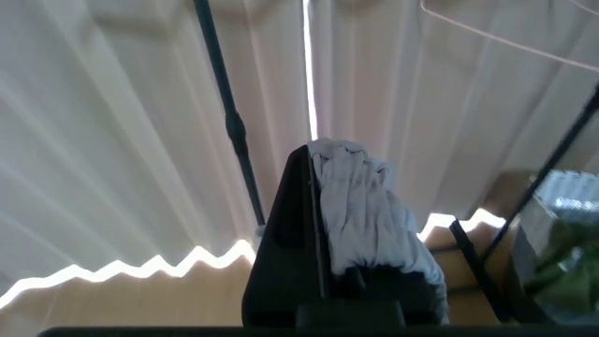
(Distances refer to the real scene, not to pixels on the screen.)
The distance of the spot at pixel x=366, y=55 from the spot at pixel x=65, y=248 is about one thousand two hundred eighteen millimetres.
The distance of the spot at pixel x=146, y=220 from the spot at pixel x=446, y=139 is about nine hundred seventy-one millimetres.
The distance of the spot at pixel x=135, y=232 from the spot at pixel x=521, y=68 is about one thousand two hundred thirty millimetres.
